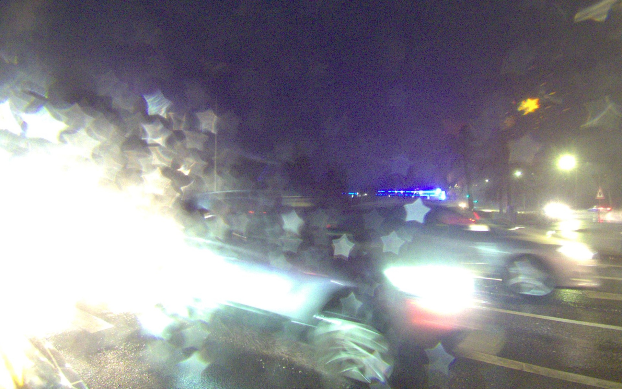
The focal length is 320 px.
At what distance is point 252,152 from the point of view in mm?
50660

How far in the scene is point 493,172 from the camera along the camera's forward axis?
28.7 metres

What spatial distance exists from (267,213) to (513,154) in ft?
124

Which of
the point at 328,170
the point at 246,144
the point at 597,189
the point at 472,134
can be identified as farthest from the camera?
the point at 246,144

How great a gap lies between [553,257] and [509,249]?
551 mm

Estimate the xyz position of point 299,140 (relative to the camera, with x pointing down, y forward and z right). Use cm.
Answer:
(-708, 4470, -94)

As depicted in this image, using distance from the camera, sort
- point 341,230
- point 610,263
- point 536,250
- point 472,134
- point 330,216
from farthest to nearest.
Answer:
point 472,134
point 610,263
point 536,250
point 330,216
point 341,230

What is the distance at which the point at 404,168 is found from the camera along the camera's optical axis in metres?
62.9

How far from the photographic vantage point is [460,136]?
30879mm

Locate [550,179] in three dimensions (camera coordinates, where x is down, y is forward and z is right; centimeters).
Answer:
(-143, 3352, 2532)

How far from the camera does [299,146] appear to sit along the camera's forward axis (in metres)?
44.4

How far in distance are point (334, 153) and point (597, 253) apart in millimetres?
33833

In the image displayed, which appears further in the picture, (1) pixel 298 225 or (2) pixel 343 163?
(2) pixel 343 163

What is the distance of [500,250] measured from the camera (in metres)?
4.86

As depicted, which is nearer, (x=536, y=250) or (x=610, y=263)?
(x=536, y=250)

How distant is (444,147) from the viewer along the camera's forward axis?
29.0 metres

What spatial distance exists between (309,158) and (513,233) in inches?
1588

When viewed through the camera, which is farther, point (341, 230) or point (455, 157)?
point (455, 157)

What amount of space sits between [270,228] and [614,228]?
24.1m

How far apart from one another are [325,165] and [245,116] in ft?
130

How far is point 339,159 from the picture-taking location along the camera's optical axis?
4179 centimetres

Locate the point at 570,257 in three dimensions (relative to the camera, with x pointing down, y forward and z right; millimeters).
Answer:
(932, 4812, 3937)

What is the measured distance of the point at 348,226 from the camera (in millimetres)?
3802
